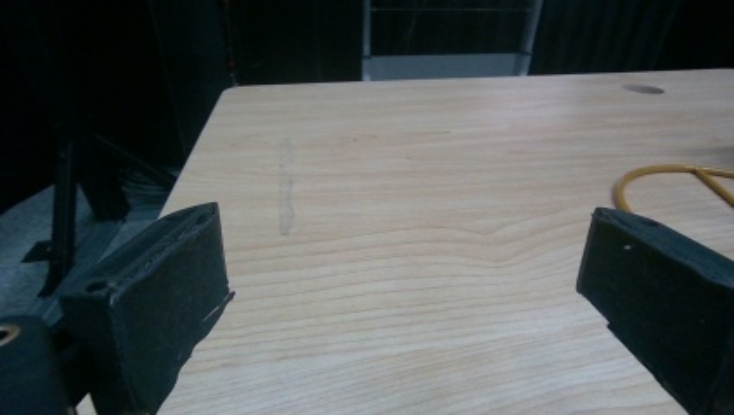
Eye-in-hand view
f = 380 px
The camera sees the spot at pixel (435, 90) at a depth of 48.5 centimetres.
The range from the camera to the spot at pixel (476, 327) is 16.8 centimetres.
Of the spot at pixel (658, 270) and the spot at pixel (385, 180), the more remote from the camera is the spot at pixel (385, 180).
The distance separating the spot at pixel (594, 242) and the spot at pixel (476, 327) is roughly 9.3 centimetres.
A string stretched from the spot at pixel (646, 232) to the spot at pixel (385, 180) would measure 20.9 centimetres.
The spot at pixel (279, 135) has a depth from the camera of 35.6 centimetres.
